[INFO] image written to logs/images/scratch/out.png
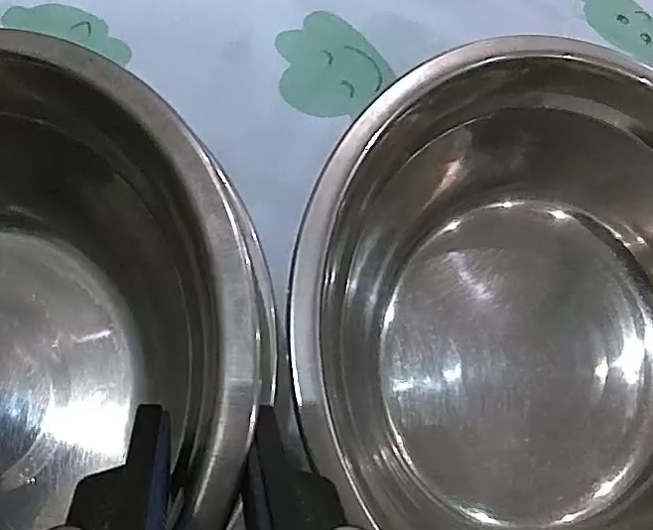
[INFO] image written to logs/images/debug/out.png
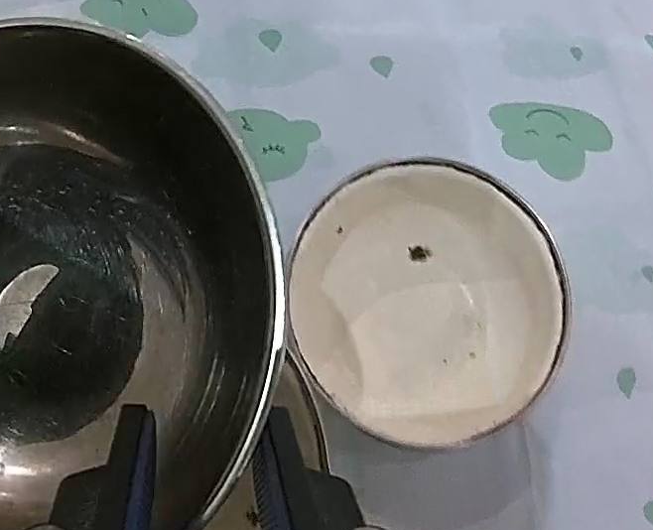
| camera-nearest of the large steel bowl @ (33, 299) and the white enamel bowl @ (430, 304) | large steel bowl |
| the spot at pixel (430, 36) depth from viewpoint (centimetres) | 30.5 |
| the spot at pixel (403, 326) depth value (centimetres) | 25.5 |
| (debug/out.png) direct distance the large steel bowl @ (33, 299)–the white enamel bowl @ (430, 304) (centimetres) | 16.5 |
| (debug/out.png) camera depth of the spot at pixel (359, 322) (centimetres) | 25.3 |
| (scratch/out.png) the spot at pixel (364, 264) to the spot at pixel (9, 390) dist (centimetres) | 11.2 |
